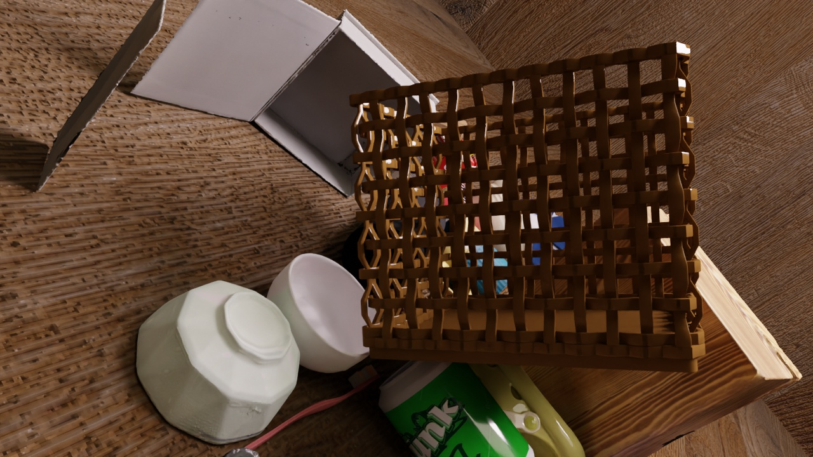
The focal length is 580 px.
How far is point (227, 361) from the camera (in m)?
0.382
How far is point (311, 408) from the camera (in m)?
0.461
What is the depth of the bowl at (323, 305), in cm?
50.8
